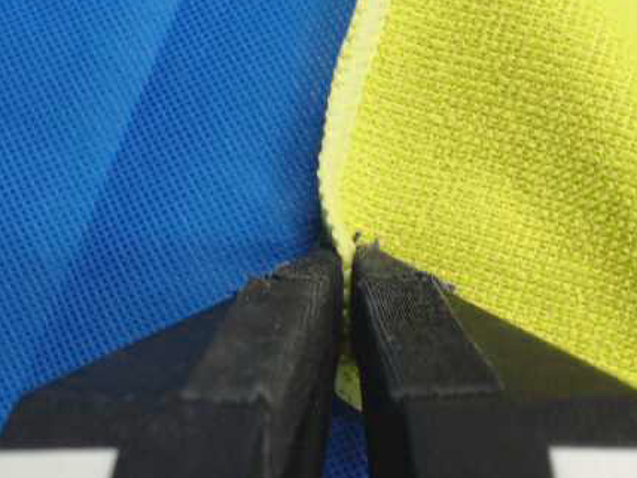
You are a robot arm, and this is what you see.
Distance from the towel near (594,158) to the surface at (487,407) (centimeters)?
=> ~8.3 centimeters
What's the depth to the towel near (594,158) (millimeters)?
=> Approximately 149 millimeters.
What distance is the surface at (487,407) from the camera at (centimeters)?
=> Maybe 7.6 centimeters.
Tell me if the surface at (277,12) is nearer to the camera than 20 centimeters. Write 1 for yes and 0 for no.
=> 1
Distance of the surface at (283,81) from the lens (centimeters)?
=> 13.9 centimeters or so.
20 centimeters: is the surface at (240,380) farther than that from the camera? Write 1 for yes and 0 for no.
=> 0
